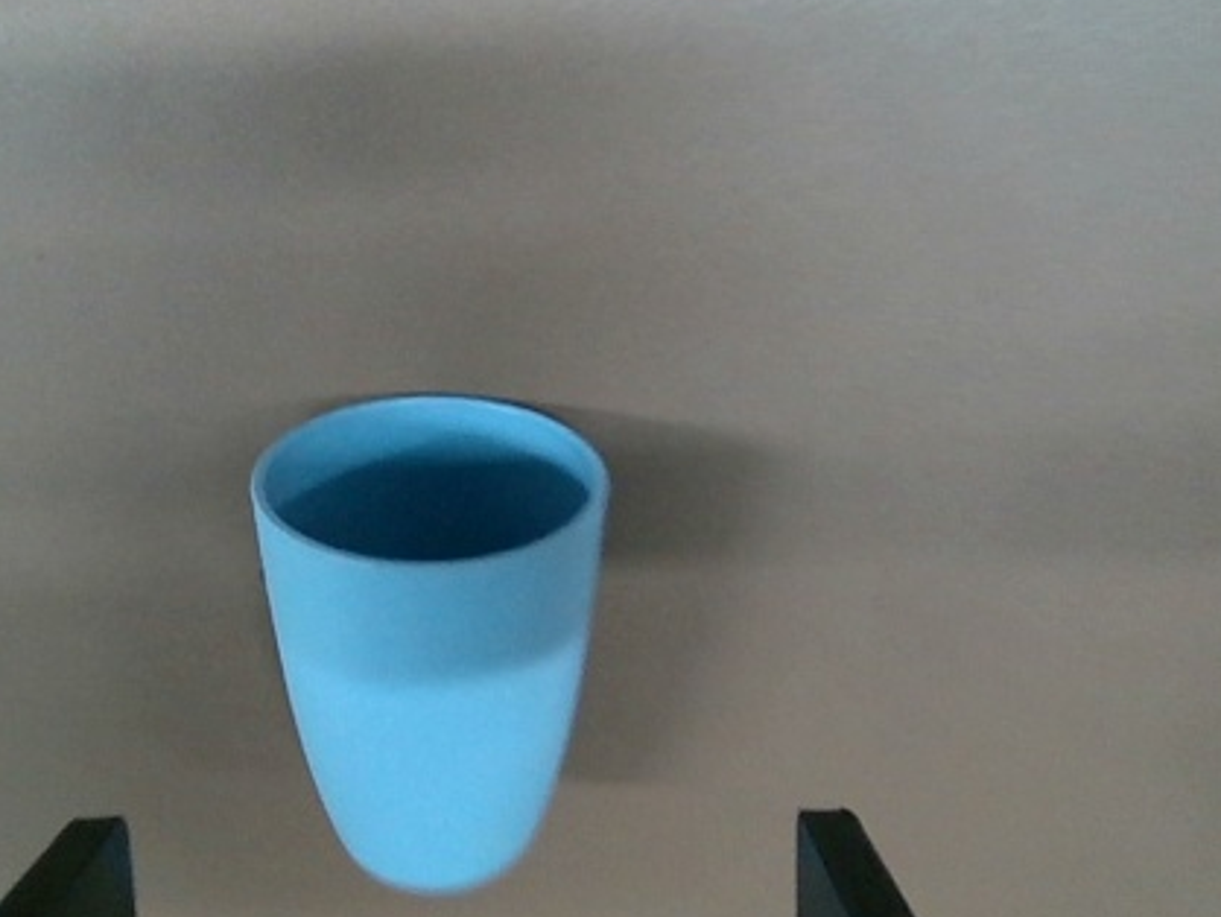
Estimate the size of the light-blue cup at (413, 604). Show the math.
Actual size ≈ 12.2 cm
Edge pixels: (375, 877), (443, 397)
Size in pixels = √((443 − 375)² + (877 − 397)²) = 485 px
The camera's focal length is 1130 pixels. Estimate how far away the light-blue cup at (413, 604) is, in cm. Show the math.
Depth = focal length × actual size / size in pixels = 1130 × 12.2 / 485 = 28.4 cm
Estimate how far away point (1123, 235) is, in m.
0.244
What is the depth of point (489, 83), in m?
0.249
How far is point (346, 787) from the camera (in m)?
0.266
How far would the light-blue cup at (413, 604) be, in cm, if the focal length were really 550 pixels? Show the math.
Depth = focal length × actual size / size in pixels = 550 × 12.2 / 485 = 13.8 cm
